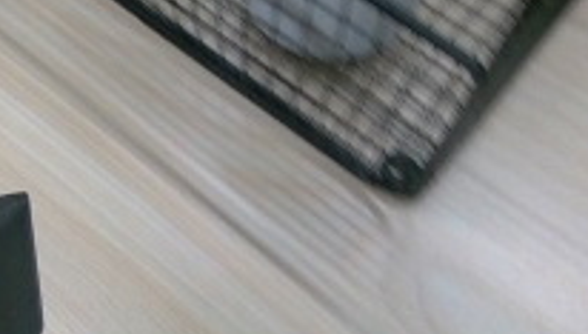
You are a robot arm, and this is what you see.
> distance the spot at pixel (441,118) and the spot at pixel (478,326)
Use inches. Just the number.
3.6
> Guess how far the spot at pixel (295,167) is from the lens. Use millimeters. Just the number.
264
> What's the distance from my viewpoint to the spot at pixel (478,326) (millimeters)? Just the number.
240
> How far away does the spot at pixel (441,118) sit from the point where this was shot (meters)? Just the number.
0.277
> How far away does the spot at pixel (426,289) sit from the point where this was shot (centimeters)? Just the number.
24.5
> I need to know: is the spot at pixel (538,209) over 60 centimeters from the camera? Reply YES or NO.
NO
